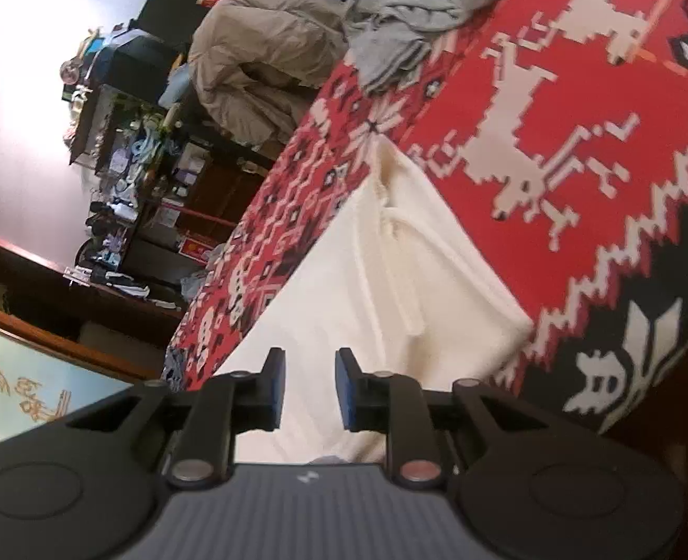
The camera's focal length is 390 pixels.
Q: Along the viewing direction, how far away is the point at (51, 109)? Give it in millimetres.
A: Roughly 1663 mm.
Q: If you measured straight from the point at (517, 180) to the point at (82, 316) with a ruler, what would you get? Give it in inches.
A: Roughly 119.3 in.
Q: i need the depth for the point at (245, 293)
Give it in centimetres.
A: Roughly 50.6 cm.
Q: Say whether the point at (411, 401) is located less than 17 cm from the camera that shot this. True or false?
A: True.
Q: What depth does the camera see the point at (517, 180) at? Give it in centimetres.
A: Roughly 18.7 cm.
